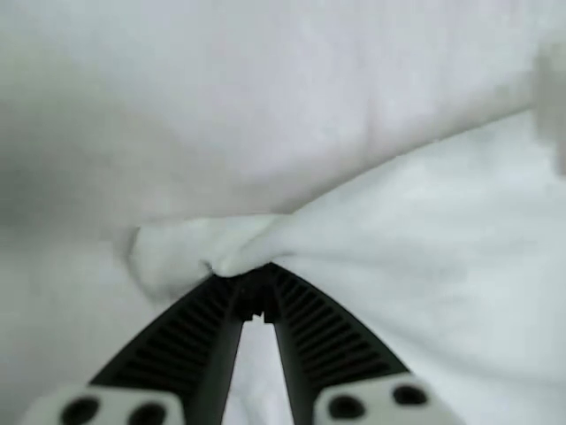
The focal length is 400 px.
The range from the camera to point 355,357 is 0.098m.
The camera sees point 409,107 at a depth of 0.102m.
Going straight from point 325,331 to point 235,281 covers 0.039m.
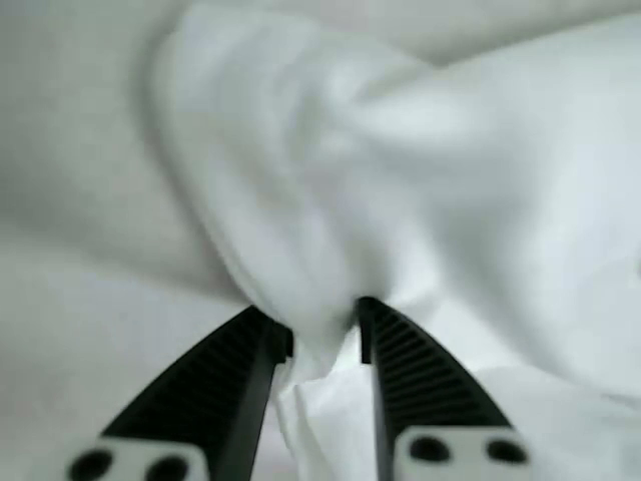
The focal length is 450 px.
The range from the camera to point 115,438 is 0.091m.
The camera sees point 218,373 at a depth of 0.113m.
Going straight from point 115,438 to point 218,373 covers 0.028m.
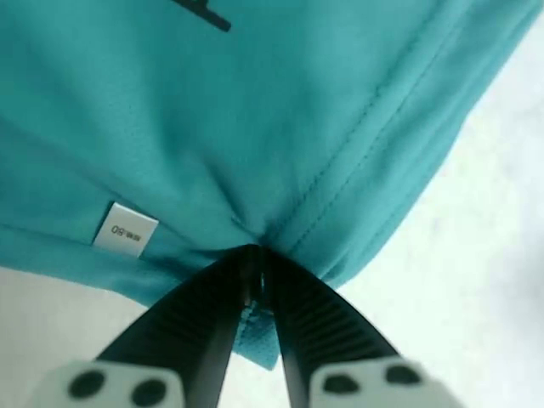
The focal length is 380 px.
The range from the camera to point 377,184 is 0.119m.
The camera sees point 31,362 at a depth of 0.135m.
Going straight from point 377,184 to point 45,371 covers 0.132m.
